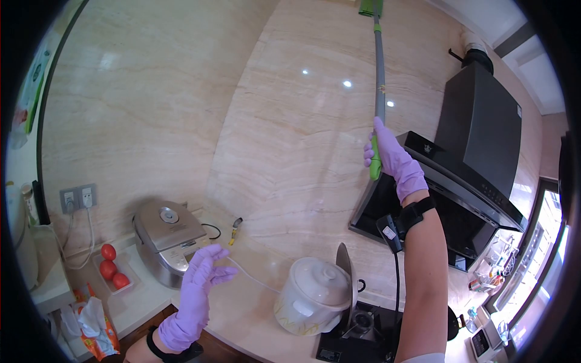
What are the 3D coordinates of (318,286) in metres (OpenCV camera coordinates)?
(0.098, 0.368, 0.553)

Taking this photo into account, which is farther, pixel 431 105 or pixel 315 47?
pixel 315 47

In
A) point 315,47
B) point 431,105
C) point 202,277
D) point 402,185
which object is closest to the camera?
point 202,277

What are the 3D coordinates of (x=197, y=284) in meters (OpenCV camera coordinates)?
(-0.121, 0.140, 0.194)

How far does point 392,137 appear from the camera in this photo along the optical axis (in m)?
0.322

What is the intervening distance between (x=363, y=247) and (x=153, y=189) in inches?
41.72

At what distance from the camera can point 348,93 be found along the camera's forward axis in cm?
82.0

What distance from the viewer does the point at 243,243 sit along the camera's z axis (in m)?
1.002

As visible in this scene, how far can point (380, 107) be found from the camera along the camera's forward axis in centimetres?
36.9

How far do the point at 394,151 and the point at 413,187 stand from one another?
0.079 m

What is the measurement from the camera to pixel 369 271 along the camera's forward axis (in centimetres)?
84.4

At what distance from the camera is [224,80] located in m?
0.853

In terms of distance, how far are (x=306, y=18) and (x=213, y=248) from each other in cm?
119.2

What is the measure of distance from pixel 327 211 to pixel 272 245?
0.370 m

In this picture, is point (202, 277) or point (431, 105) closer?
point (202, 277)

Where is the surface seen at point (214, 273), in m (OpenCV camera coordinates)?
(-0.126, 0.158, 0.264)

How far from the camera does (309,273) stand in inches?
23.24

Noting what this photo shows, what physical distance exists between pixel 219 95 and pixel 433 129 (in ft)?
3.670

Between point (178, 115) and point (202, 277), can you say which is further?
point (178, 115)

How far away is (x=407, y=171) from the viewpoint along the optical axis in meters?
0.266

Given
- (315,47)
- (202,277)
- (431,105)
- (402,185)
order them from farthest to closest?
(315,47)
(431,105)
(402,185)
(202,277)

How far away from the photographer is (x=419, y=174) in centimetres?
25.8

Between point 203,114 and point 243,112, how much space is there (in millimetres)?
222
